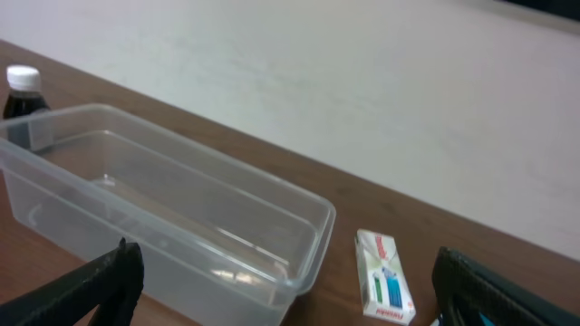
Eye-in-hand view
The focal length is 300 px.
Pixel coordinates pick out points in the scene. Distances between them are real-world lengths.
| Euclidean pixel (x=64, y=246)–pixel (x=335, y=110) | 46.0 centimetres. |
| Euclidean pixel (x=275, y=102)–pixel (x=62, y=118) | 36.6 centimetres. |
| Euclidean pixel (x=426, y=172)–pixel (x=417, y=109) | 12.9 centimetres. |
